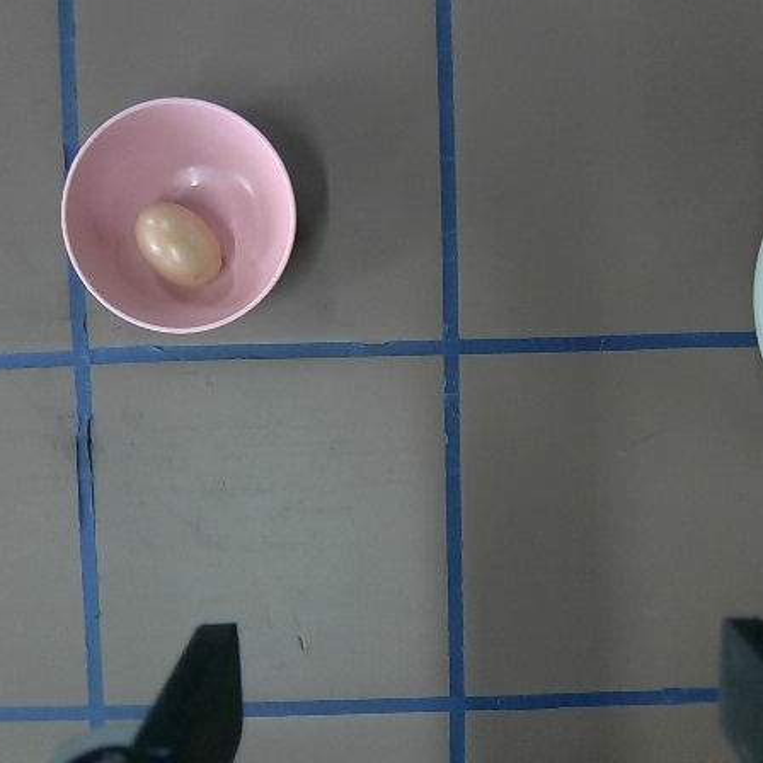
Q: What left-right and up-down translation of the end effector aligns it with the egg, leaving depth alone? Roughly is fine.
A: left: 15 centimeters and up: 9 centimeters
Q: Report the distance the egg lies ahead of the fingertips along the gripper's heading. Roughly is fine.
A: 33 centimeters
